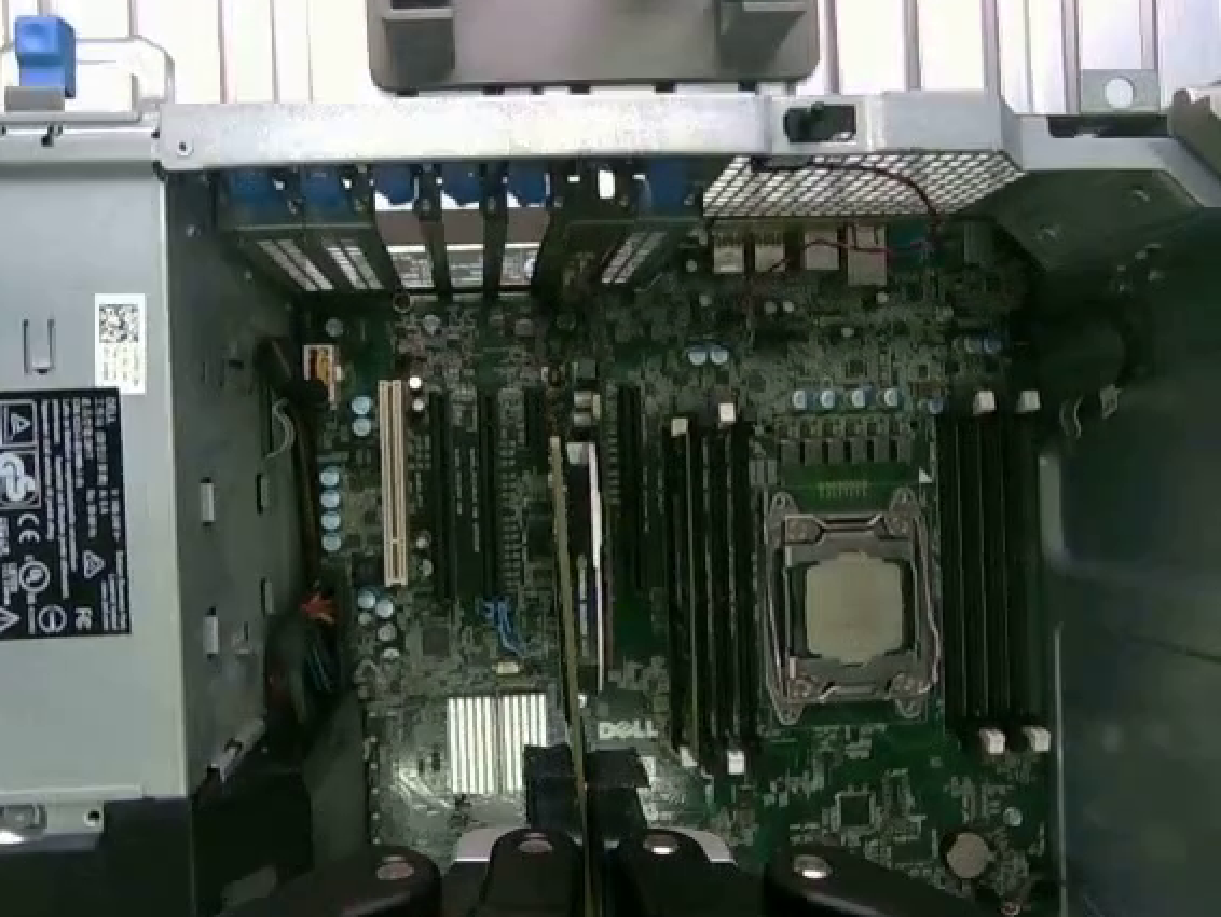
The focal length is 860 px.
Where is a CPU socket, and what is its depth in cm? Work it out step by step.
Position in the image: (848, 594)
Edge pixels: (848, 514), (854, 701)
Size in pixels = √((854 - 848)² + (701 - 514)²) = 187 px
True size ≈ 8.3 cm
Distance = focal length · true size / size in pixels = 860 · 8.3 / 187 = 38.2 cm
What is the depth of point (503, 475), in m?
0.372
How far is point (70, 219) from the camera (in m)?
0.219
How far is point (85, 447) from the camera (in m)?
0.220
